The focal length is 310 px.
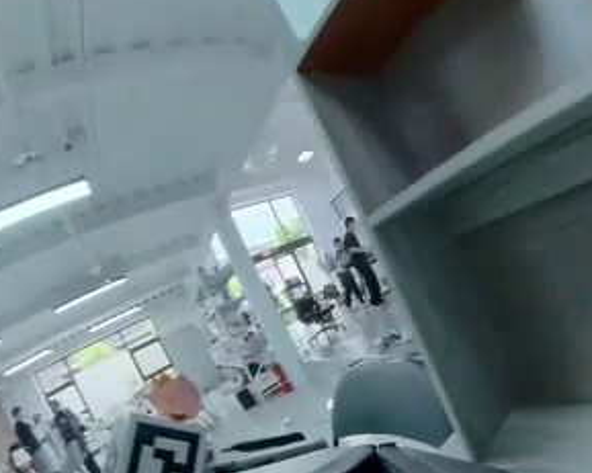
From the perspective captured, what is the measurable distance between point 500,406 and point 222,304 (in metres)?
4.140

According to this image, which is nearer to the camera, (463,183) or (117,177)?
(463,183)

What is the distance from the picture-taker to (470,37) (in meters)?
0.301

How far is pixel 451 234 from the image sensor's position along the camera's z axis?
1.222 feet

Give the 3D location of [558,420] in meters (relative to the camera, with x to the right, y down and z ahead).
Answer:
(0.325, 0.230, 0.253)

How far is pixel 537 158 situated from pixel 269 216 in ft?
14.711

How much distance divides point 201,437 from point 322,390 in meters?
3.357

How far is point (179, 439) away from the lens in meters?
0.212

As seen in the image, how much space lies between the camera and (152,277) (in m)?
4.934

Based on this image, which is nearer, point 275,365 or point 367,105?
point 367,105

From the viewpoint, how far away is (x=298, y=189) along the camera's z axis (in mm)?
4755

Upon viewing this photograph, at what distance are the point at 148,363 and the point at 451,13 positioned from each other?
585.0 centimetres

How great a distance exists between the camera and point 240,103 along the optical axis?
2827 mm

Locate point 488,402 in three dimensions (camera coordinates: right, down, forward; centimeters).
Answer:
(24.5, 21.5, 31.0)

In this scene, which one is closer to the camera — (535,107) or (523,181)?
(535,107)

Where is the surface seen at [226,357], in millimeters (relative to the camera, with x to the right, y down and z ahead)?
(-1050, 1686, 4289)

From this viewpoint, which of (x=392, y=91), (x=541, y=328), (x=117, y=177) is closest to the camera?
(x=541, y=328)

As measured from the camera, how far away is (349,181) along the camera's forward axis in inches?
13.52

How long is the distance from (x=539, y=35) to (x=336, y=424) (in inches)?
36.23

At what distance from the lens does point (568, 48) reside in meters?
0.215

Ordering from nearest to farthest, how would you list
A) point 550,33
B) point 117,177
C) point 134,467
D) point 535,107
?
1. point 535,107
2. point 134,467
3. point 550,33
4. point 117,177

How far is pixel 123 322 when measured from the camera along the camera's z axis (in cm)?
502.7

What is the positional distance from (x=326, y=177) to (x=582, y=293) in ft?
15.576
